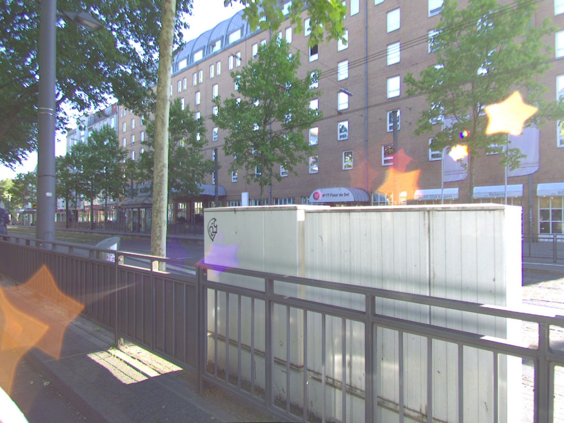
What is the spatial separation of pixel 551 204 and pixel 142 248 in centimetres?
2545

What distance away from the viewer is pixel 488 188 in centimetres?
2513

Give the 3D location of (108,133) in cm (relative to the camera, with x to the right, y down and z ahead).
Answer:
(-1973, -854, 3897)

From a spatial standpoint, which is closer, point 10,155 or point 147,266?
point 147,266

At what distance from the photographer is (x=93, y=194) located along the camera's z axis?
44.5m

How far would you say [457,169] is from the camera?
73.2 ft

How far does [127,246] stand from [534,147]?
2394 centimetres

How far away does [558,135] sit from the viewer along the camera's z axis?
909 inches

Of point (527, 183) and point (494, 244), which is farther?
point (527, 183)

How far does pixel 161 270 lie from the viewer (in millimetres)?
9554

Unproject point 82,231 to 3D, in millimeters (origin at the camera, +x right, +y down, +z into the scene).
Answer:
(-21865, 2161, 37602)

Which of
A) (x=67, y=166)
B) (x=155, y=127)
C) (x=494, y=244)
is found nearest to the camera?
(x=155, y=127)

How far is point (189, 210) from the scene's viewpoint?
48826mm

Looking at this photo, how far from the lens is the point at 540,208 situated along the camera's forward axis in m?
23.6

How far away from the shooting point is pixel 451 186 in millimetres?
26766

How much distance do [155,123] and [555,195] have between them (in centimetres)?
2657

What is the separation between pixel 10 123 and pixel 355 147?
83.2ft

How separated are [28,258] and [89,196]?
44.1 metres

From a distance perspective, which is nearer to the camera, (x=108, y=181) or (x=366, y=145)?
(x=366, y=145)

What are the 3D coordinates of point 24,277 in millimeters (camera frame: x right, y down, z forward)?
(-4481, 1112, 5918)

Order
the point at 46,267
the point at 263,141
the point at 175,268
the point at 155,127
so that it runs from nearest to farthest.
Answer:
the point at 155,127 < the point at 46,267 < the point at 175,268 < the point at 263,141

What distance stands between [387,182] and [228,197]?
20.6 m

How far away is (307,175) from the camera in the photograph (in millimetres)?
35564
